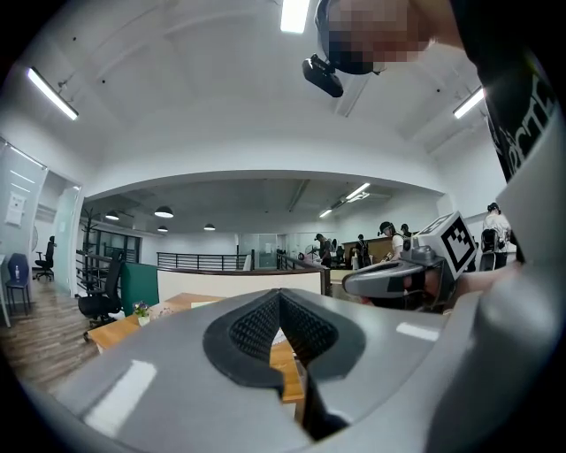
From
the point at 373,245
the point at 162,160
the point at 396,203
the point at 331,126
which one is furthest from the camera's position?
the point at 373,245

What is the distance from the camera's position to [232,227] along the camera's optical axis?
6.135 metres

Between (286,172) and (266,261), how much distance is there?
5.539m

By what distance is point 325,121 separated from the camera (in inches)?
69.43

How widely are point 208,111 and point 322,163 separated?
2.034 metres

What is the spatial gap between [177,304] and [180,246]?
6.846m

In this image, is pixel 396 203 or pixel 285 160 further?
pixel 396 203

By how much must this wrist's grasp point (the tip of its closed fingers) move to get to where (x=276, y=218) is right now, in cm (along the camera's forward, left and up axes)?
(622.9, 17.9, 29.1)

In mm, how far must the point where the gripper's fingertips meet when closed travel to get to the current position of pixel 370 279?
108

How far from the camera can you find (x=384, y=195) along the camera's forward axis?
3.951 m

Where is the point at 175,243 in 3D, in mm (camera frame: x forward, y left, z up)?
(6015, 5556, -1061)

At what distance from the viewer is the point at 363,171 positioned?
1.680m

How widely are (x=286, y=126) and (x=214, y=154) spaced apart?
1072mm

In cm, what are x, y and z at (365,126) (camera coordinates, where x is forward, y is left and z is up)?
(185.3, -155.9, 178.3)

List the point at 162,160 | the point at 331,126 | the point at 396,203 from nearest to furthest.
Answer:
1. the point at 162,160
2. the point at 331,126
3. the point at 396,203

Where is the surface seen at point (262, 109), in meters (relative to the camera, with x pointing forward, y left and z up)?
(1.690, 0.275, 1.787)

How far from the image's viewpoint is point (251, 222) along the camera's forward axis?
6234 millimetres

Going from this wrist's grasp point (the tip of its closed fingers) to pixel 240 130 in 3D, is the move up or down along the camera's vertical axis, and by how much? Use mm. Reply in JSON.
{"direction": "up", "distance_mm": 1367}

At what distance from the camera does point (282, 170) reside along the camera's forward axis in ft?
5.103

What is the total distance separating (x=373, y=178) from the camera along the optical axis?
170.7 centimetres

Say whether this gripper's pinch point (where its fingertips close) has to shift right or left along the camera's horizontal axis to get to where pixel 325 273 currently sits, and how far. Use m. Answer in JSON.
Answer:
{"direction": "right", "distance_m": 0.470}

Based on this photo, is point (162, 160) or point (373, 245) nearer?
point (162, 160)

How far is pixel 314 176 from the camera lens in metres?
1.701

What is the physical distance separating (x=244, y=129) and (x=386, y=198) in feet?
16.795

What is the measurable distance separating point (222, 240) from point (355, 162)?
6435 mm

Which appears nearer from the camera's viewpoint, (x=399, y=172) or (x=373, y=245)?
(x=399, y=172)

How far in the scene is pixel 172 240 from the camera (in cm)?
600.5
